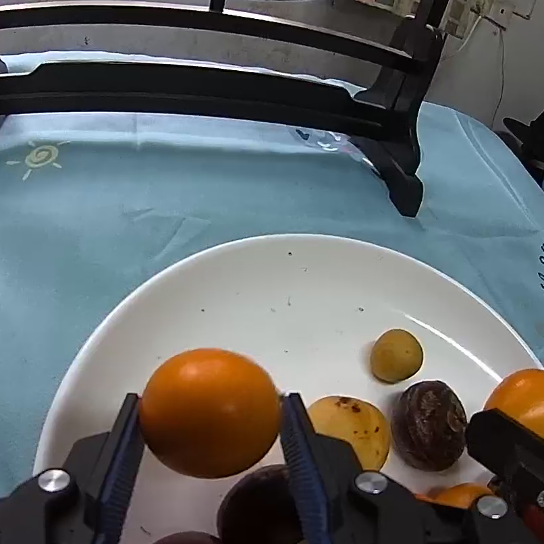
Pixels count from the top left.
<question>If I drag the yellow-green fruit @ column 396, row 360 straight toward the orange fruit @ column 208, row 406, which way does it move in the image, right or left?</question>
<answer>Left</answer>
<question>Moving leftward in the image from the orange fruit @ column 208, row 406, is the gripper heading away from or toward the yellow-green fruit @ column 396, row 360?</question>
<answer>Away from</answer>
<question>Leaving out the nearer of the orange fruit @ column 208, row 406 and the yellow-green fruit @ column 396, row 360 to the camera, is the yellow-green fruit @ column 396, row 360 the one left?</question>
<answer>Yes</answer>
